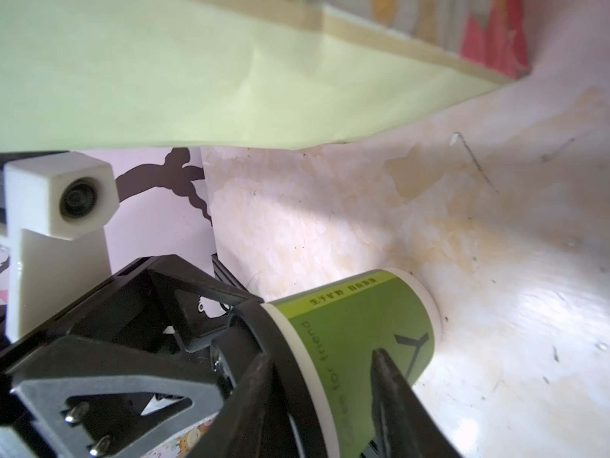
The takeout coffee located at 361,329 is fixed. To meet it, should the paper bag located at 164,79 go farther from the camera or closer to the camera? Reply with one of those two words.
farther
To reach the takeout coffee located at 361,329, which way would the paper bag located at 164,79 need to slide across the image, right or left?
right
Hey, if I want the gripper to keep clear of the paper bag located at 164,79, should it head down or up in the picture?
down
